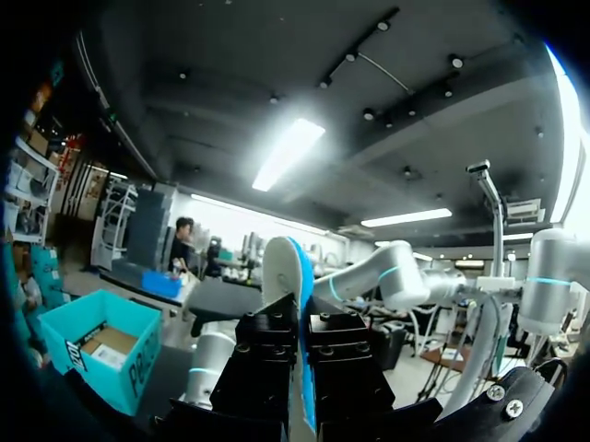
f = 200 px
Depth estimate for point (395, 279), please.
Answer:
17.3 in.
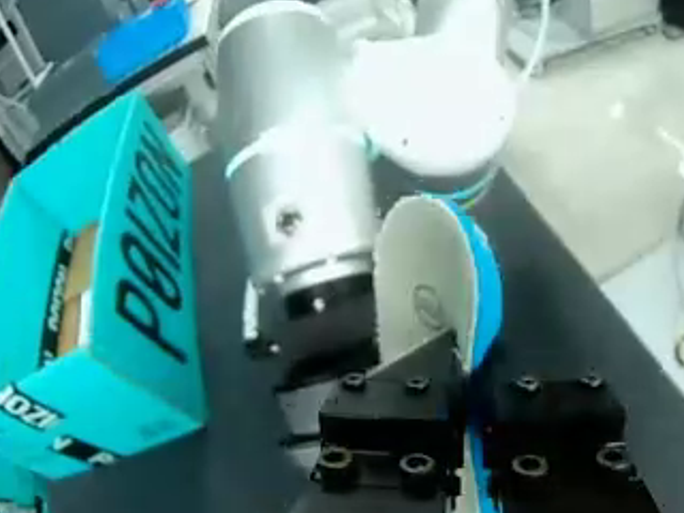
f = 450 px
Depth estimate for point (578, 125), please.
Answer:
53.6 in.
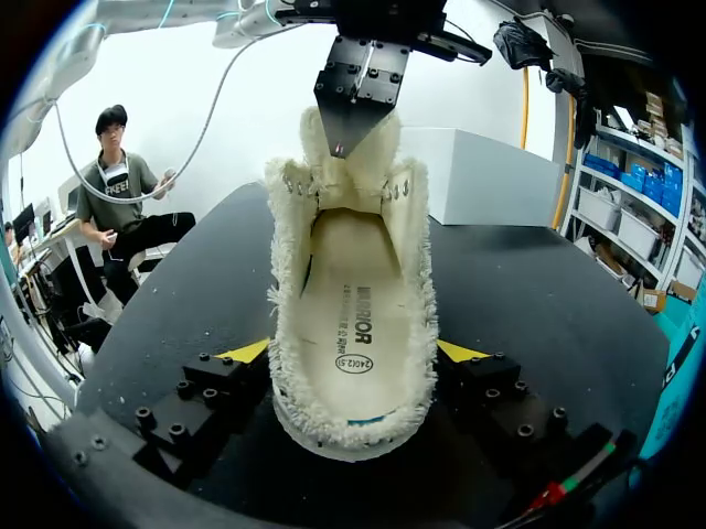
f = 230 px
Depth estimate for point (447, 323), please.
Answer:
6.1 in.
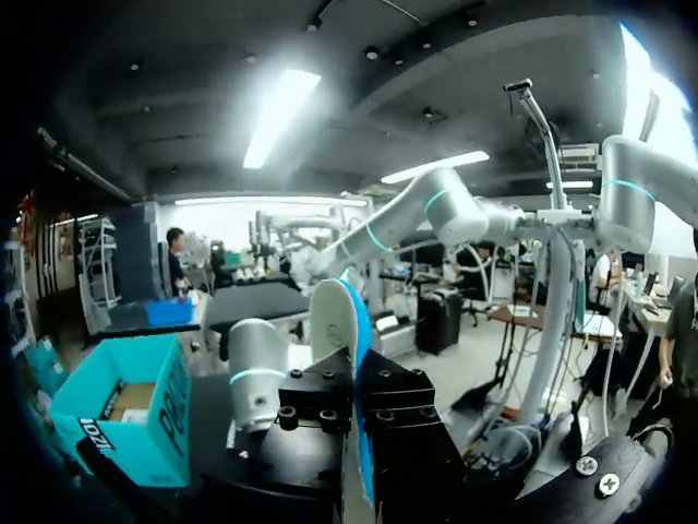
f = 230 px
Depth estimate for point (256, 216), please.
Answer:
53.7 in.
